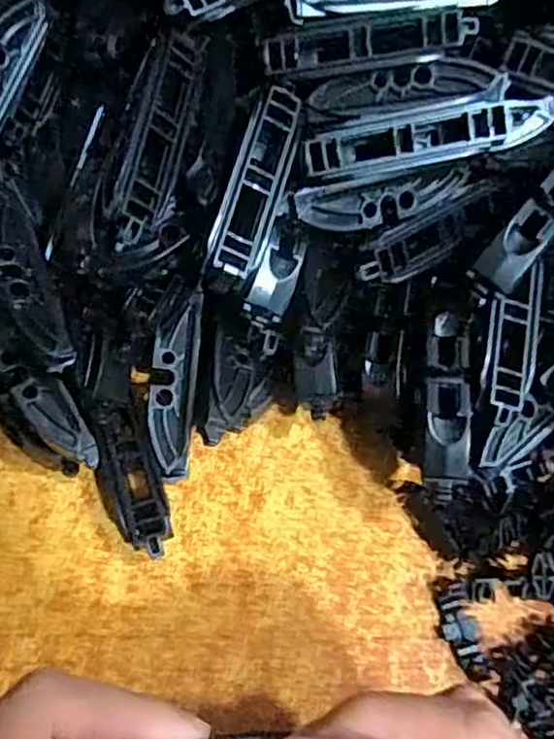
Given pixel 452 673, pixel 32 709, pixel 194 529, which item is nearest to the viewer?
pixel 32 709

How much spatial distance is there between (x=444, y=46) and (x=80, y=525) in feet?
0.766

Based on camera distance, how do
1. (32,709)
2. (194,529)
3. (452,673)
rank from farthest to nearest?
(194,529)
(452,673)
(32,709)

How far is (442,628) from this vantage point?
0.249 metres

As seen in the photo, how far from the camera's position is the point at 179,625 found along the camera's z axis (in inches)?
9.84

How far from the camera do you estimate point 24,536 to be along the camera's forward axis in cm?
26.4

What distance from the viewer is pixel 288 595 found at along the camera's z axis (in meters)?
0.255

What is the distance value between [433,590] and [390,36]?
0.211m

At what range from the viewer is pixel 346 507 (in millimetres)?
271

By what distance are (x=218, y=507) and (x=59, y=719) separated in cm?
12.5

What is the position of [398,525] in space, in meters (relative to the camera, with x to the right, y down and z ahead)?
(0.048, 0.062, 0.268)

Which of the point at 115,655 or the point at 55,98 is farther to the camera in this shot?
the point at 55,98

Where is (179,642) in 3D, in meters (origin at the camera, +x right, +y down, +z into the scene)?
(-0.036, 0.102, 0.247)

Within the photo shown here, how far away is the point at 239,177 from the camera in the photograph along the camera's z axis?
0.781 ft

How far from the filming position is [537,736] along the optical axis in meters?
0.231

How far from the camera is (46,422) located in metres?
0.254

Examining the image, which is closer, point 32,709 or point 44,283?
point 32,709

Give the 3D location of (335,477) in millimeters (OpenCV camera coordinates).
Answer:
(24, 45, 277)

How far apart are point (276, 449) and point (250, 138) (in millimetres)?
123

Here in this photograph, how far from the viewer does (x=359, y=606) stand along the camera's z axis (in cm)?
25.4

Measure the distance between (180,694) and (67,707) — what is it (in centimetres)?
9.5

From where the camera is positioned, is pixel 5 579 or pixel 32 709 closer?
pixel 32 709

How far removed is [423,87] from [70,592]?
0.783ft
